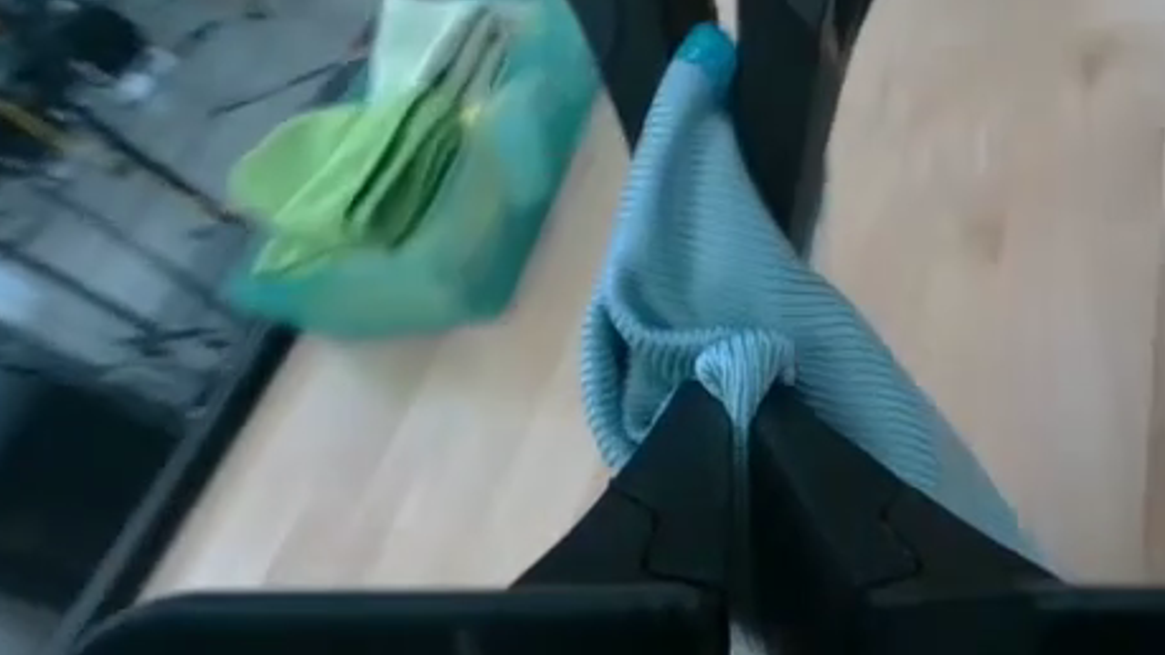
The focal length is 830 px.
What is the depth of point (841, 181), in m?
0.34
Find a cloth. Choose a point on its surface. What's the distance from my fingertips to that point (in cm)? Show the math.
Where the fingertips would meet: pixel (735, 425), depth ~ 11.0 cm
Cloth: pixel (338, 181), depth ~ 41.4 cm
Forward = object depth - fingertip depth = 41.4 - 11.0 = 30.4 cm
Right of the fingertips ~ -17.2 cm
Down from the fingertips ~ -7.0 cm
Total distance = sqrt(forward**2 + right**2 + down**2) = sqrt(30.4**2 + (-17.2)**2 + (-7.0)**2) = 35.6 cm
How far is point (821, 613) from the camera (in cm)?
6.9
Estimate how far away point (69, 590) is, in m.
2.12
